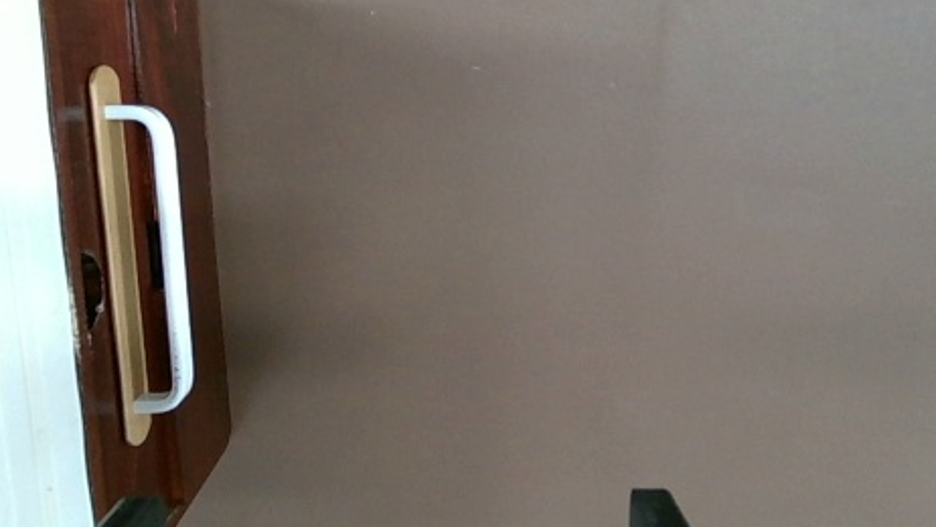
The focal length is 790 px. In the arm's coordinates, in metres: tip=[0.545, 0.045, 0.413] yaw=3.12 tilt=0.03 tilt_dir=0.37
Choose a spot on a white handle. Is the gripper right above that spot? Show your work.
White handle: pixel (150, 118)
Going straight down, the gripper lands at: (447, 188)
Gap right in the picture ≈ -0.148 m
Gap up in the picture ≈ 0.061 m
Picture right, in the arm's axes = (cos(yaw), sin(yaw)) = (cos(3.12), sin(3.12)) = (-1.000, 0.022)
Picture up, in the arm's axes = (-sin(yaw), cos(yaw)) = (-0.022, -1.000)
Move = gap right × picture right + gap up × picture up = -0.148 × (-1.000, 0.022) + 0.061 × (-0.022, -1.000) = (0.147, -0.064) m
Goal = tip + move = (0.545, 0.045) + (0.147, -0.064) = (0.692, -0.019) m
Distance to move = √(0.147² + (-0.064)²) = 0.160 m
Lined up (within 0.02 m)? 0.160 ≥ 0.02, so no
